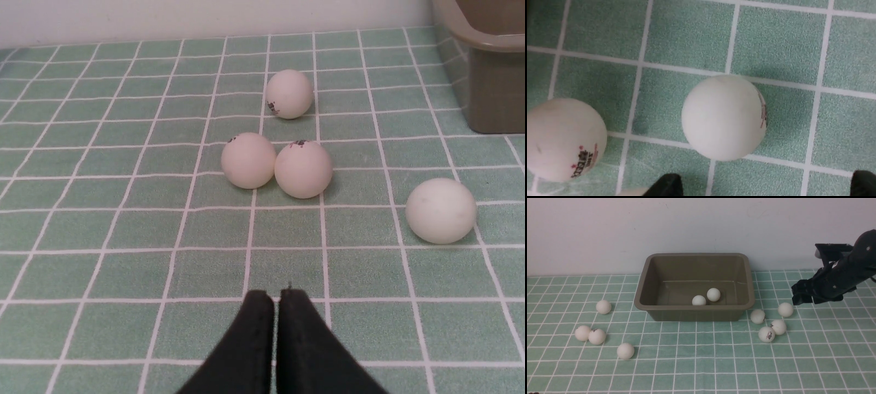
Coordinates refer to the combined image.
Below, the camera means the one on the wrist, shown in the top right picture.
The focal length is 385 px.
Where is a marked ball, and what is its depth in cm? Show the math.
Location: (561, 138)
Edges: (534, 107), (588, 171)
Size in pixels = sqrt((588 - 534)**2 + (171 - 107)**2) = 84 px
Real size ~ 3.8 cm
Depth = focal length * real size / size in pixels = 385 * 3.8 / 84 = 17.4 cm
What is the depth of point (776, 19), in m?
0.20
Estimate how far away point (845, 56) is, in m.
0.19
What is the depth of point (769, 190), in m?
0.19
